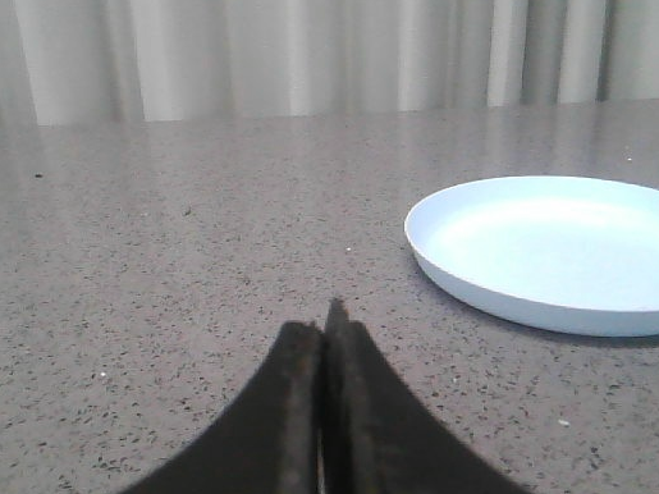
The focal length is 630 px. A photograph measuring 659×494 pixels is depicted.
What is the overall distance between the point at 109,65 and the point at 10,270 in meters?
0.43

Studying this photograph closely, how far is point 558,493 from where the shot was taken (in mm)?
209

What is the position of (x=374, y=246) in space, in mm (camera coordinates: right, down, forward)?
(28, 0, 393)

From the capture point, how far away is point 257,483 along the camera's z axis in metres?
0.07

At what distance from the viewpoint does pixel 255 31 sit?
0.72m

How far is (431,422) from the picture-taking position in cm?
8.5

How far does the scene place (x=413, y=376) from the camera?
0.27m

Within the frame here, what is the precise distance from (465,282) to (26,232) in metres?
0.31

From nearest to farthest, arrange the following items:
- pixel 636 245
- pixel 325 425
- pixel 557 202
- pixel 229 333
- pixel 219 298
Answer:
pixel 325 425, pixel 229 333, pixel 219 298, pixel 636 245, pixel 557 202

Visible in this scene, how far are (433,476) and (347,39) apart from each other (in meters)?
0.71

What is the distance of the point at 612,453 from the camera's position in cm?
22.4

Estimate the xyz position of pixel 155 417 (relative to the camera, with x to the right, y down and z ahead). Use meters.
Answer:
(-0.068, 0.067, 0.249)

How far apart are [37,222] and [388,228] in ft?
0.83

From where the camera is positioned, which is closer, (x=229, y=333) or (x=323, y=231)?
(x=229, y=333)

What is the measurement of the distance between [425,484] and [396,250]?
319mm

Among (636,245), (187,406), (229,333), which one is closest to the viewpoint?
(187,406)

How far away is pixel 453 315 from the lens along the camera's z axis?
0.31 metres

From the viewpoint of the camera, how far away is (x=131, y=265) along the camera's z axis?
0.38 meters

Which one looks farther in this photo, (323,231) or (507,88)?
(507,88)

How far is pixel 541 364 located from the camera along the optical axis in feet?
0.90

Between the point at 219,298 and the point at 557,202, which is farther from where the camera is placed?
the point at 557,202

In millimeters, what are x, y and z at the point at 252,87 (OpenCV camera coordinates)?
(-92, -191, 746)

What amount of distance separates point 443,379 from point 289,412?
0.19 metres
